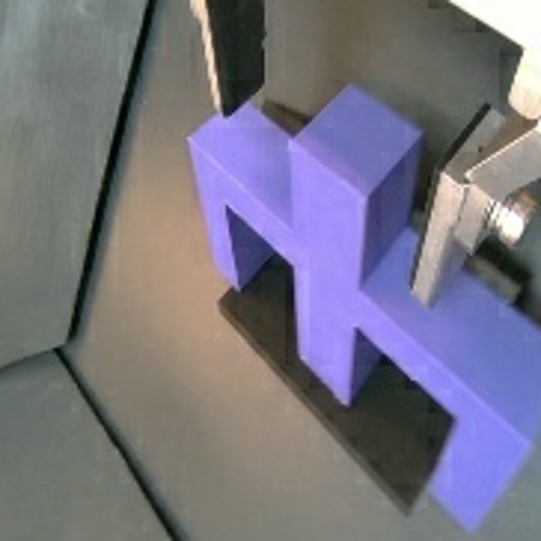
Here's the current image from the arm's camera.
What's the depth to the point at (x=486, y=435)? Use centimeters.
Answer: 14.1
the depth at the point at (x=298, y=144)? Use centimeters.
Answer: 14.5
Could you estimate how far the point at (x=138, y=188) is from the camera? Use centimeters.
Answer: 33.6
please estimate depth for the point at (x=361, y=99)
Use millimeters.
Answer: 154
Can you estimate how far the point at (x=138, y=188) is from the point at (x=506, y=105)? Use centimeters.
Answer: 24.3
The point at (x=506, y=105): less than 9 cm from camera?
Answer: no
